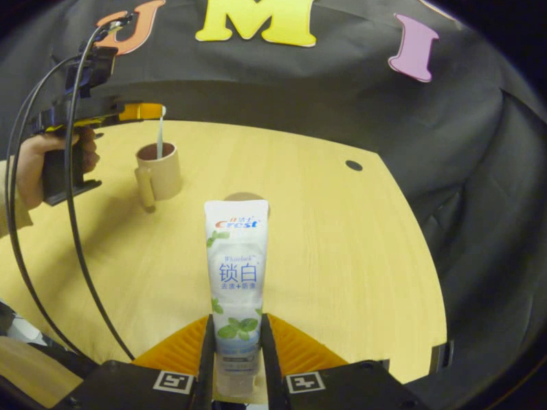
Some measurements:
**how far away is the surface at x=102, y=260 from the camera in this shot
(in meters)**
Depth: 0.27 m.

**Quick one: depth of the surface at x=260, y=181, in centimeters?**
That's 47 cm.

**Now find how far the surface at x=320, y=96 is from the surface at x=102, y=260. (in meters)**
Close to 0.70 m.

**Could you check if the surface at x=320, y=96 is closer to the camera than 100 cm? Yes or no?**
Yes

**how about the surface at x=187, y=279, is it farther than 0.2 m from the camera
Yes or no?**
Yes

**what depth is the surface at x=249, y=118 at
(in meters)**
Close to 0.65 m.

